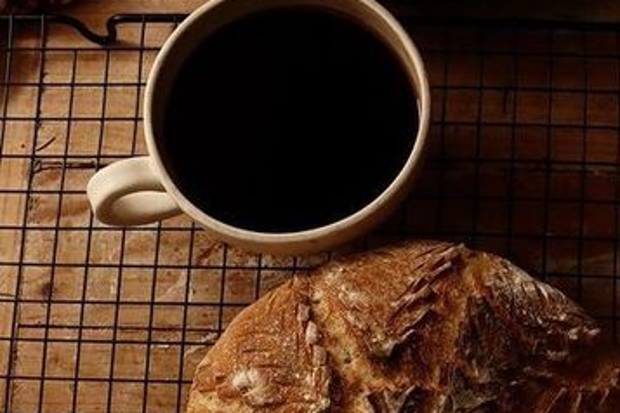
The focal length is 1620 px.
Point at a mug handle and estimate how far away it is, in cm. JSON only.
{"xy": [129, 193], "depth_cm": 63.5}
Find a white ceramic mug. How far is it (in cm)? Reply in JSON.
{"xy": [153, 174], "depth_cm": 63.1}
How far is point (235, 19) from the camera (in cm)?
64.2
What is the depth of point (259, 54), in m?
0.65
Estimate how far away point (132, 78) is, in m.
0.74
